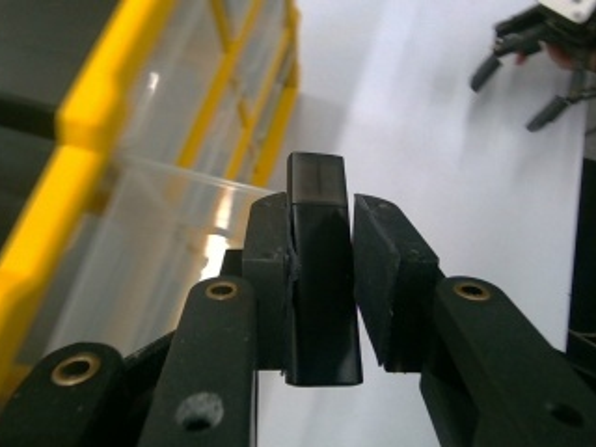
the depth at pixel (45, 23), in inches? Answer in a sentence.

The range from the camera to pixel (45, 23) is 6.4 inches.

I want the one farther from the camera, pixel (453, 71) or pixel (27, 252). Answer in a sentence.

Between pixel (453, 71) and pixel (27, 252), the object deeper in the scene is pixel (453, 71).

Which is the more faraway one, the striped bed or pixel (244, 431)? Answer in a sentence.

I'd need a view that shows the striped bed, and this one doesn't.

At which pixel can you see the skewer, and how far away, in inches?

The camera can't see the skewer from here.

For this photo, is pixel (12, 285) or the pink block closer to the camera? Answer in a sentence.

I don't see the pink block anywhere in the frame.

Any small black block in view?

Yes.

